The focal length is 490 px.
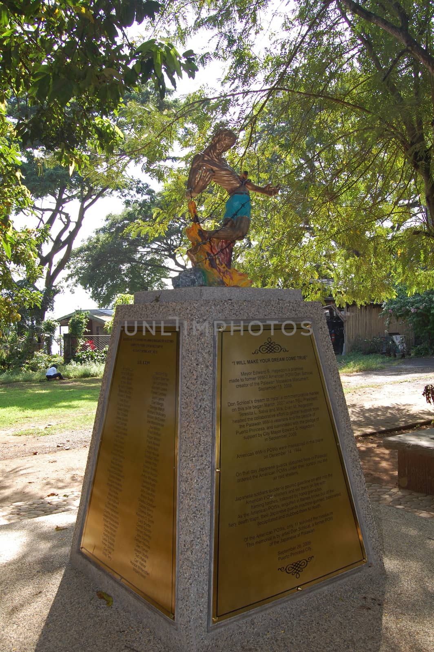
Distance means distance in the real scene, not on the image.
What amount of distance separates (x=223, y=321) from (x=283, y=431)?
2.36ft

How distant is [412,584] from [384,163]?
5534 mm

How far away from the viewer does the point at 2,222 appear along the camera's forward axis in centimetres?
534

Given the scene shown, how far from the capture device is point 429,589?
285 centimetres

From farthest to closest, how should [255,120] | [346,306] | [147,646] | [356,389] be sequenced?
[346,306], [356,389], [255,120], [147,646]

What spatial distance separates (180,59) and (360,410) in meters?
7.74

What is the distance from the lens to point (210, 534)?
2.45 m

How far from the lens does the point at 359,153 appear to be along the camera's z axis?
6039 mm

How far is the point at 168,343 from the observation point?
9.11 feet

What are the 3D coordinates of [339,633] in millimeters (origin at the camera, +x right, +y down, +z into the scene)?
(610, 1524, 2451)

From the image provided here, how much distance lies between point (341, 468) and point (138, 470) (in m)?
1.22

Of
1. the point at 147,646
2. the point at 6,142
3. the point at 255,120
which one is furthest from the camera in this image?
the point at 255,120

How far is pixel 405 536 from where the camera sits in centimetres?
363

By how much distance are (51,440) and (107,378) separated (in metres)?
5.23

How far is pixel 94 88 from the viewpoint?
3885mm

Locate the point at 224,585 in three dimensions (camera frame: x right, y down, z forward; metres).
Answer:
(0.04, 1.28, 2.43)

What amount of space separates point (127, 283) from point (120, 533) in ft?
72.3

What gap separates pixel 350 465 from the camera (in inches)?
119

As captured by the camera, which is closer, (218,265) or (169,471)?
(169,471)

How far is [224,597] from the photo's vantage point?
2414 mm

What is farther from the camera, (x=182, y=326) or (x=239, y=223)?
(x=239, y=223)

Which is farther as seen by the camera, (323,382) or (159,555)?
(323,382)

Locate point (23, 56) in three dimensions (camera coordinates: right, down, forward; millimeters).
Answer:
(-1700, -2372, 4352)
